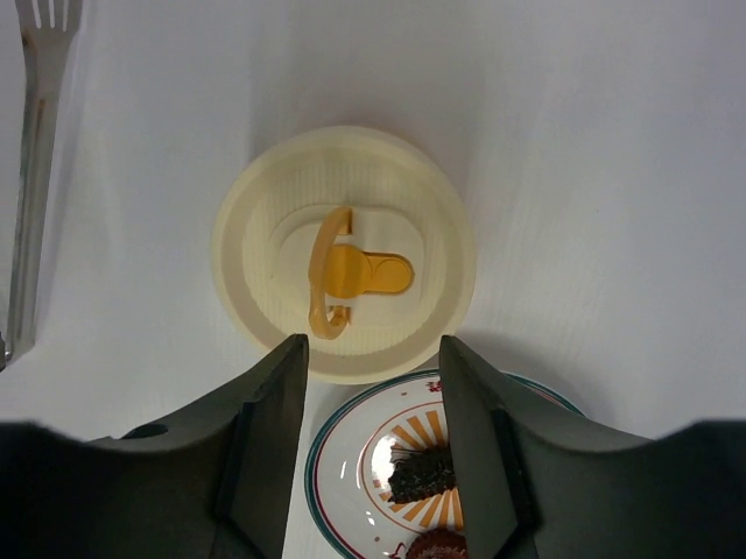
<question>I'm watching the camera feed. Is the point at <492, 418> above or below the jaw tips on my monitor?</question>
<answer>below</answer>
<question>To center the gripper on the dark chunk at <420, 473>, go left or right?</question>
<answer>right</answer>
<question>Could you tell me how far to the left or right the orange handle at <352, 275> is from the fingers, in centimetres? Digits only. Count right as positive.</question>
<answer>-0.9</answer>
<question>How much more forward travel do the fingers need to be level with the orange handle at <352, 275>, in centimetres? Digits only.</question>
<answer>4.9</answer>
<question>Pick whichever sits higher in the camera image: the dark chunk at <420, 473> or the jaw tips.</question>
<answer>the jaw tips</answer>
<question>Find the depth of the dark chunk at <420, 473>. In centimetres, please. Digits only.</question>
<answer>29.4</answer>
